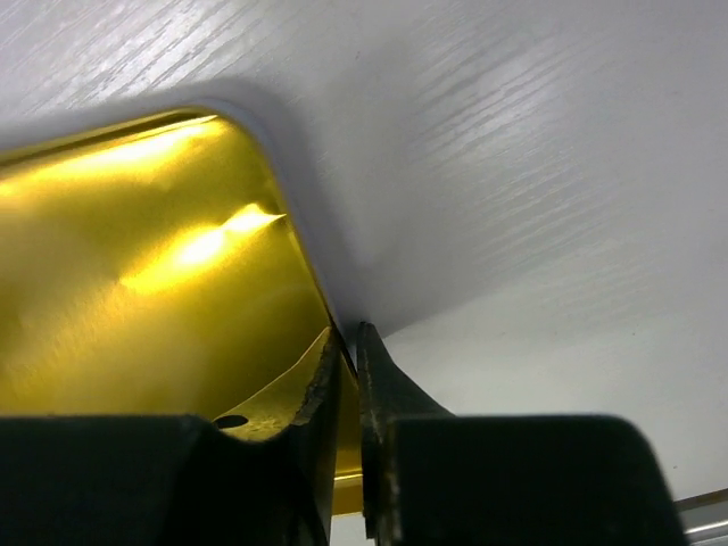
Between point (704, 287) and point (476, 162), which is nearer the lens? Return JSON. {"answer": "point (476, 162)"}
Looking at this photo, would you say point (236, 298) is nearer to the camera than point (27, 99)? Return JSON. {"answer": false}
In three-dimensional space, how far apart are point (704, 287) and point (101, 226), in inches? Return JSON. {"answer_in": 7.2}
Estimate the distance between the camera and point (22, 174). (in inches) Return JSON. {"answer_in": 4.7}
Tell me if point (101, 226) is nearer to the camera than 2.4 inches. Return JSON. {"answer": false}
What's the depth to point (443, 197), in inches? Return JSON. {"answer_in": 4.9}
